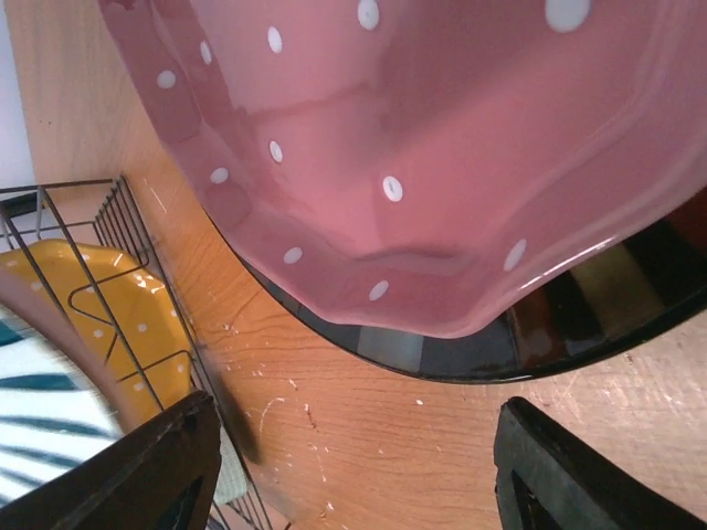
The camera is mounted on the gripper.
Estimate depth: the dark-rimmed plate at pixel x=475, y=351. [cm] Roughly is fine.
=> 11
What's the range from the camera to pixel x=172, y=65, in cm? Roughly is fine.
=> 16
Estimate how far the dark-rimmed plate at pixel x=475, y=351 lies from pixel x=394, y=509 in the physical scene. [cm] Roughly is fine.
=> 17
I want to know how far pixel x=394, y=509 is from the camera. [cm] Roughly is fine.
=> 24
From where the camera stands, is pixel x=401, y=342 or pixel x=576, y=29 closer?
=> pixel x=576, y=29
